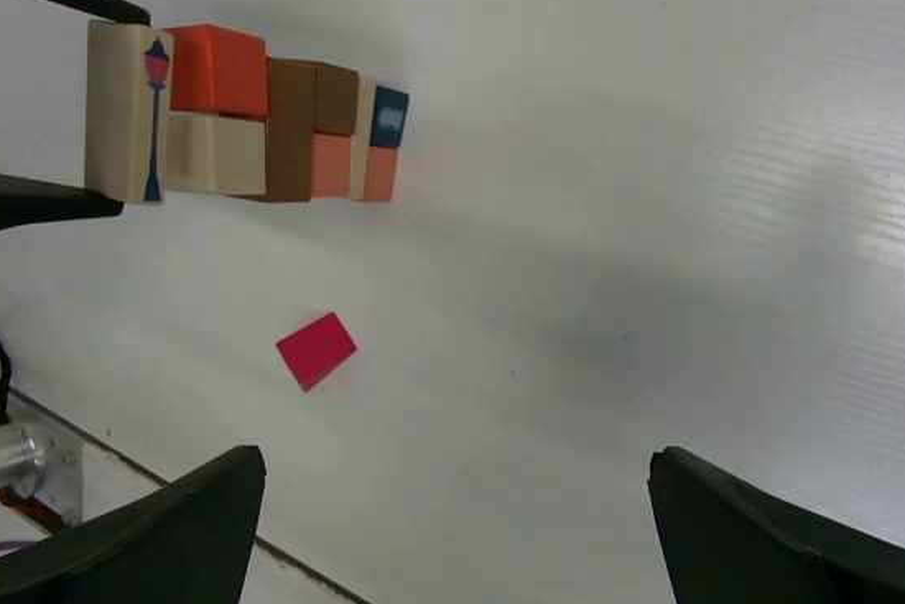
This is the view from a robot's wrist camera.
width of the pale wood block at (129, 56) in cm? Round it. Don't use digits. Three centimetres.
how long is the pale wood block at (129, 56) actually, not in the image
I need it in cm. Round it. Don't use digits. Six centimetres.
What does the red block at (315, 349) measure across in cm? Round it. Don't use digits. Four centimetres.
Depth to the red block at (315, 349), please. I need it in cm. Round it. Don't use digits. Forty centimetres.
